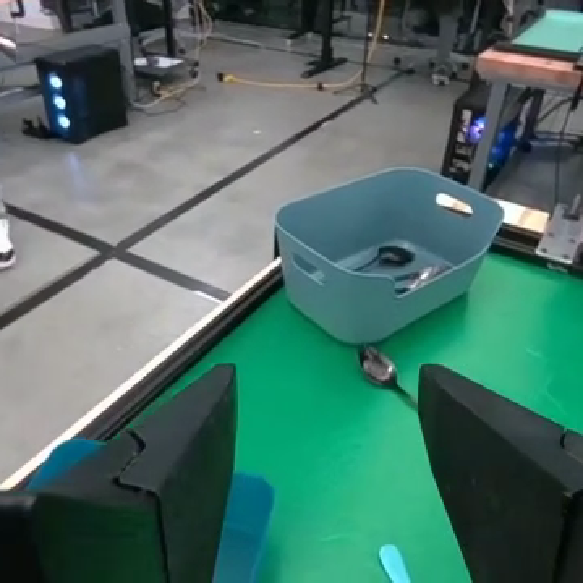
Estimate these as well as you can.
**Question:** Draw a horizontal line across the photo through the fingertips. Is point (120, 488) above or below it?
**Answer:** below

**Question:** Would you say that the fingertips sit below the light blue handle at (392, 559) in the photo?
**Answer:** no

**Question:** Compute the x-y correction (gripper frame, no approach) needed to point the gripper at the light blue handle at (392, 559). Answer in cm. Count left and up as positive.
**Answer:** -7.8, -28.4

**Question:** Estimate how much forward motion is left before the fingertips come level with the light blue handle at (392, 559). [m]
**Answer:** 0.223

